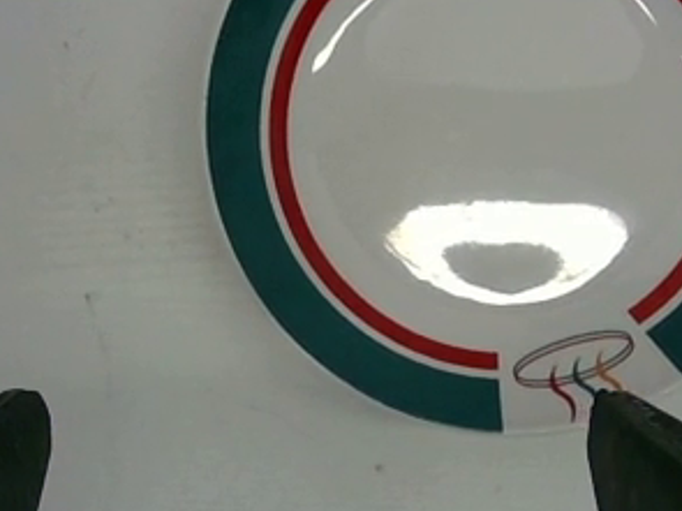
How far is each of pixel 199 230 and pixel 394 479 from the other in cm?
11.6

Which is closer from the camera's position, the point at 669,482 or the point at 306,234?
the point at 669,482

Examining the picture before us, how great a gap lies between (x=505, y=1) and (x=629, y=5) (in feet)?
0.147

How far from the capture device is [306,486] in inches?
12.92

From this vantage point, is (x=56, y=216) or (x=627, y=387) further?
(x=56, y=216)

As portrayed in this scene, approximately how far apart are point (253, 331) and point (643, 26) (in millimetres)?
178

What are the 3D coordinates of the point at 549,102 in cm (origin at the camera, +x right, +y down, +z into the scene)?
(7.5, -5.4, 32.7)

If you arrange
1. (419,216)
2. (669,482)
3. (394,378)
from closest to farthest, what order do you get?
1. (669,482)
2. (394,378)
3. (419,216)

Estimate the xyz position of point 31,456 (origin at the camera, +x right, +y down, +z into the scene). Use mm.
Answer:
(-49, 32, 142)

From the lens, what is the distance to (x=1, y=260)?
331 millimetres

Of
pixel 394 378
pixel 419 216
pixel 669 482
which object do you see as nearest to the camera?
pixel 669 482

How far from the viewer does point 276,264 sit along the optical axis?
0.302 m

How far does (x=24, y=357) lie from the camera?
12.99 inches

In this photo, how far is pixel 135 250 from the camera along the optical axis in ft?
1.088

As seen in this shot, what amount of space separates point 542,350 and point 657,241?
0.058 meters

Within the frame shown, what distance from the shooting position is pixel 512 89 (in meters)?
0.328

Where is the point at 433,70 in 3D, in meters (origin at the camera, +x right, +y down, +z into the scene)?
(0.033, -0.066, 0.328)

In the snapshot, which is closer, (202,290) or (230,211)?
(230,211)

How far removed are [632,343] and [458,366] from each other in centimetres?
6.0

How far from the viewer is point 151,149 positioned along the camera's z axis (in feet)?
1.094

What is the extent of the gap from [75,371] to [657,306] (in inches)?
8.20

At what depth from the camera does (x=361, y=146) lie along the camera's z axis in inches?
12.85

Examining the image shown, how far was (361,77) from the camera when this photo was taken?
32.7 cm
